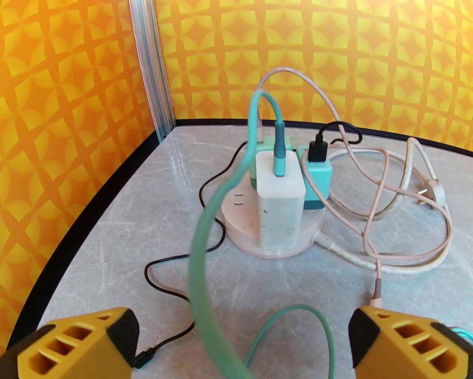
Input: Where does the white charger plug at pixel (279, 200) lie vertically with respect to the gripper's line of approach, according to the wrist camera? Answer in a sentence.
Output: Measured in the wrist cam image, the white charger plug at pixel (279, 200)'s vertical distance from the end effector's aim line is 0.009 metres up.
Input: Left/right offset of the white charger plug at pixel (279, 200) with respect to the end effector? Answer in a sentence.
Output: Measured left/right from the fingertips, the white charger plug at pixel (279, 200) sits 0.036 metres to the right.
Input: How far ahead, along the approach direction, is the loose plug at pixel (432, 190) from the gripper fingers? Answer in a sentence.
Output: Depth-wise, along the approach, the loose plug at pixel (432, 190) lies in front of the fingers by 0.127 metres.
Input: is the gripper right of the loose plug at pixel (432, 190)
Answer yes or no.
Output: no
Input: Is the target, the round pale pink socket at pixel (245, 236), left or right of where the fingers are? Answer in a sentence.
Output: Horizontally, the round pale pink socket at pixel (245, 236) is offset from the gripper to the right.
Input: how far ahead along the gripper direction is the white charger plug at pixel (279, 200)
Answer in a sentence.
Output: In the gripper's forward direction, the gap from the tips to the white charger plug at pixel (279, 200) measures 0.078 metres.
